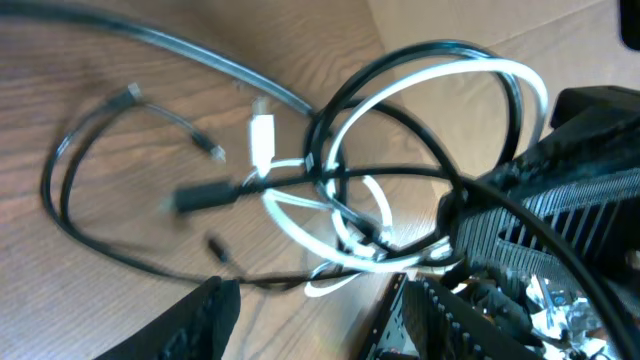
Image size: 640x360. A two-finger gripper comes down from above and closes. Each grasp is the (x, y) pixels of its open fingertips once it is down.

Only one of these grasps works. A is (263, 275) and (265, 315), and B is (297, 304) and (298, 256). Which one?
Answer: B

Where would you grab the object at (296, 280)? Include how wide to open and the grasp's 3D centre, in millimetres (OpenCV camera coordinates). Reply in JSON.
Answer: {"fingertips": [[296, 267], [296, 293]], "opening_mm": 33, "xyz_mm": [-33, 129, 421]}

